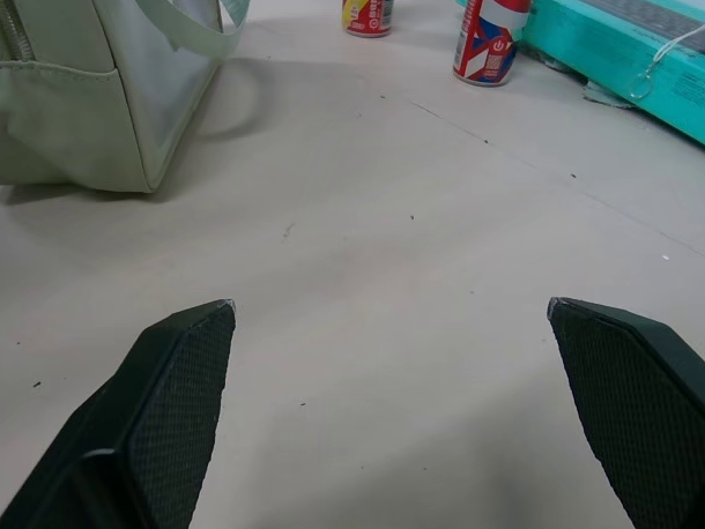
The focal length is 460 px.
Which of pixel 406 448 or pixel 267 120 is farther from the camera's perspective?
pixel 267 120

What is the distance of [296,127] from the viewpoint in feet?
1.09

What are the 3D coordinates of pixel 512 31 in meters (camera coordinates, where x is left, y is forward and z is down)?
(-0.136, 0.387, -0.198)

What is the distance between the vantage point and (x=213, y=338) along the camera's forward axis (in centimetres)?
8.6

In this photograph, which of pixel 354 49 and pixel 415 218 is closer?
pixel 415 218

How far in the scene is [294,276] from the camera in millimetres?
227

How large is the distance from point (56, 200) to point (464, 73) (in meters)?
0.34

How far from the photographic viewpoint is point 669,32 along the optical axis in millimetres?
399

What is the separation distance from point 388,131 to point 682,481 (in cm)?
30.8

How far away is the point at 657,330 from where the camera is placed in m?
0.07

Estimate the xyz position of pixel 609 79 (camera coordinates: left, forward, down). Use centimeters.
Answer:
(-22.8, 40.3, -16.4)

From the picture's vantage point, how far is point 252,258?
23.4cm

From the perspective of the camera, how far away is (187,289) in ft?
0.71

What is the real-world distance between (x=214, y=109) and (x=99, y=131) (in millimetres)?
128

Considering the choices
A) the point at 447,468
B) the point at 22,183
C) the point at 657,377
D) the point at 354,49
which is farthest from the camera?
the point at 354,49

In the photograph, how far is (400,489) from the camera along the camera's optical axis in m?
0.15

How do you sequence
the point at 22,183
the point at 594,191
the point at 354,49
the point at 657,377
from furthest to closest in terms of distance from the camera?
the point at 354,49, the point at 594,191, the point at 22,183, the point at 657,377

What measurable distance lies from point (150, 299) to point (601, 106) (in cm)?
39.8

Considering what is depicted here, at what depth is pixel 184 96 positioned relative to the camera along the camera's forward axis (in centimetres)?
28.4

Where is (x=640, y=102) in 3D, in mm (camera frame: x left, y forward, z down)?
(-244, 386, -138)

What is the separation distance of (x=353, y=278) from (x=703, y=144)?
0.33 m

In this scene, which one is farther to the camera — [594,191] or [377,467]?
[594,191]

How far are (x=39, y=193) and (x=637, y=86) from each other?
450 millimetres
